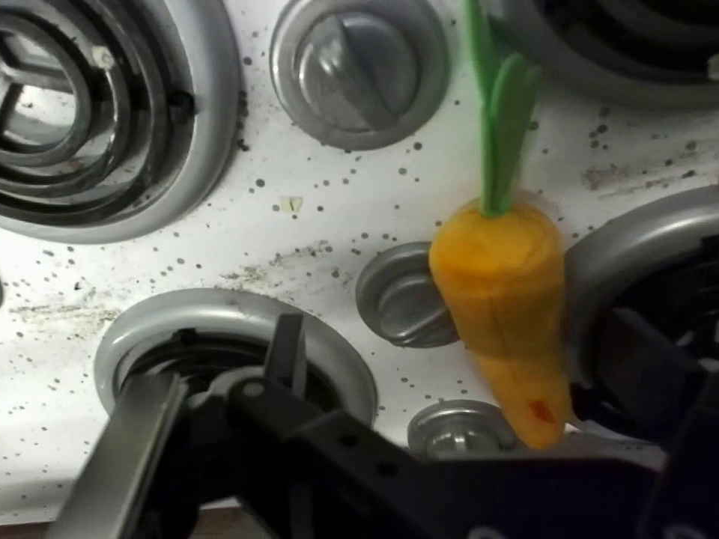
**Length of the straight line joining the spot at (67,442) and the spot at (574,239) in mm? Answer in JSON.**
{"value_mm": 300}

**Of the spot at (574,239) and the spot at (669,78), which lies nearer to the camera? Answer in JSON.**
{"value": "spot at (669,78)"}

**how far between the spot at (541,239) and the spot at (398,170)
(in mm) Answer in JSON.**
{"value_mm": 54}

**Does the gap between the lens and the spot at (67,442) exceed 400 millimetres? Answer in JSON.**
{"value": false}

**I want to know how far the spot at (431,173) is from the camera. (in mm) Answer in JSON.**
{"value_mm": 192}

